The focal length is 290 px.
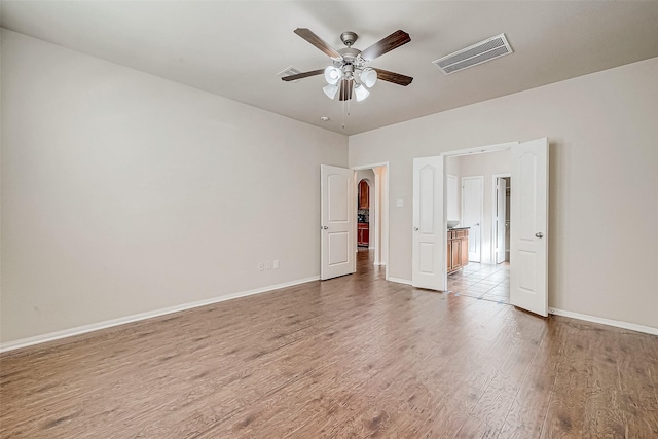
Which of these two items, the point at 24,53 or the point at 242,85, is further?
the point at 242,85

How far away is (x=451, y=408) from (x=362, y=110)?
12.9ft

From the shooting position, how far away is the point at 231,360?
8.08ft

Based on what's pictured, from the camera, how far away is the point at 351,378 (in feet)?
7.13

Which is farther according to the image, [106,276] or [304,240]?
[304,240]

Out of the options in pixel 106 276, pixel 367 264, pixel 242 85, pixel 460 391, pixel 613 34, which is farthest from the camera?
pixel 367 264

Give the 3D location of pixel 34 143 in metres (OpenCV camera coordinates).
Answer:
(-2.82, -0.73, 2.74)

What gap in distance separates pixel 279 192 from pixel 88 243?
2556 millimetres

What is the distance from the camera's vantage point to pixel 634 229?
10.1 ft

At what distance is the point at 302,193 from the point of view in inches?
203

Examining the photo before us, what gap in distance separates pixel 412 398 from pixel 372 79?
2.51 m

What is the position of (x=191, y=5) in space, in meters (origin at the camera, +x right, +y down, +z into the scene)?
(-1.09, -1.69, 2.26)

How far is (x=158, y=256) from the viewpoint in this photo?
3510 millimetres

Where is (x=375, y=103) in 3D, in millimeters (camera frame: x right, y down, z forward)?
(684, -1699, 4176)

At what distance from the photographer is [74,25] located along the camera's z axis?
8.32ft

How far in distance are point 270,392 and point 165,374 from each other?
35.7 inches

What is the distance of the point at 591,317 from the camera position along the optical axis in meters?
3.32

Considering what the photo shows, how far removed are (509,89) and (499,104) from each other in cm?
29

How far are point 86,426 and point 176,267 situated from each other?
2108mm

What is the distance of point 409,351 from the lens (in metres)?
2.61

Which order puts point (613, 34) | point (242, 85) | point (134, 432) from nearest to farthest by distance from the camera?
1. point (134, 432)
2. point (613, 34)
3. point (242, 85)

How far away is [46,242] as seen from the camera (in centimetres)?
280
